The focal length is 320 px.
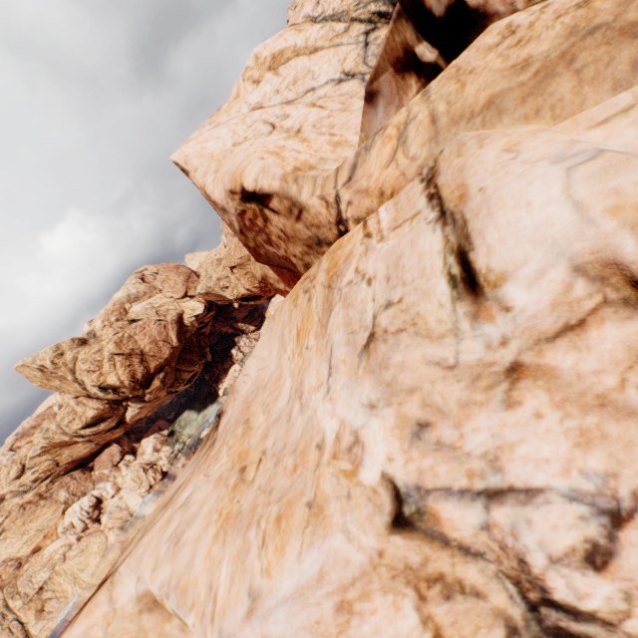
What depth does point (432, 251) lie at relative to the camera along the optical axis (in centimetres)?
505

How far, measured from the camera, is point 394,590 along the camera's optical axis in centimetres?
460

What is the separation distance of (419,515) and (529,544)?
135cm

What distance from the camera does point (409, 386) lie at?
497 cm

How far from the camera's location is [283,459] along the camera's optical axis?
647cm

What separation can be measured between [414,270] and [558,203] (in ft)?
6.70

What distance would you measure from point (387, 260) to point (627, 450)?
417cm

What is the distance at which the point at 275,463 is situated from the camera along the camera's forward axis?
258 inches

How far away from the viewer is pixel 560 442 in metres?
3.92

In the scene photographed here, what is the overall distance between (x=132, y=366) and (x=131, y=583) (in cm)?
7543

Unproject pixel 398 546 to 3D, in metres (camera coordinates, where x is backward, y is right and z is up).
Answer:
(-4.59, 1.14, -3.28)

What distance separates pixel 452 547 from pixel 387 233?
17.8ft

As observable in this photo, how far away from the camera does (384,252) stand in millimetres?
6219

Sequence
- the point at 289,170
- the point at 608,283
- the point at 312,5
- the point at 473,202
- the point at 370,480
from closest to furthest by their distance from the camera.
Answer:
the point at 608,283 < the point at 473,202 < the point at 370,480 < the point at 289,170 < the point at 312,5

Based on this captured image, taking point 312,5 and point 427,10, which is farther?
point 312,5

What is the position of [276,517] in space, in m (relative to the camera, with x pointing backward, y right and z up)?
(-5.53, -0.73, -3.45)

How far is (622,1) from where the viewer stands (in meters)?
4.86

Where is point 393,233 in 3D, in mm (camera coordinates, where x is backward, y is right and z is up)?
(-6355, 1480, 1698)

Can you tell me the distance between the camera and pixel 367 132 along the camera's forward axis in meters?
9.59

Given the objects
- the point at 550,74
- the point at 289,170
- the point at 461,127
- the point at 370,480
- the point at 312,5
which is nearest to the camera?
the point at 370,480

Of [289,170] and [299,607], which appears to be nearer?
[299,607]

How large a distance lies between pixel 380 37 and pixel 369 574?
68.4 feet

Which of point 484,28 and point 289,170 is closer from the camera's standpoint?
point 484,28
